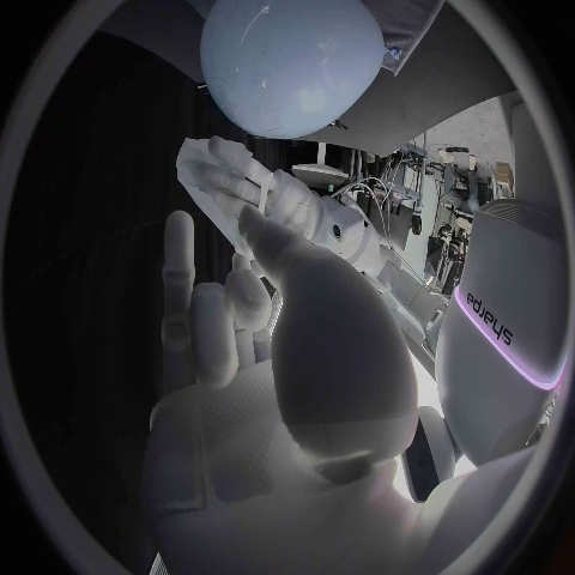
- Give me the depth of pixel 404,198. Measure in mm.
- ~1212 mm
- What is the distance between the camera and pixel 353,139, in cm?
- ~47.5 cm
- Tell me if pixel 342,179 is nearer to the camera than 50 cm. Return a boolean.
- False
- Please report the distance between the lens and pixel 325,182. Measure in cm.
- ~144.9 cm
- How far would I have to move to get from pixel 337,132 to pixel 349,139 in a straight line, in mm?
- ~64 mm
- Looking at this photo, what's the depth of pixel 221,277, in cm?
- ~110.9 cm
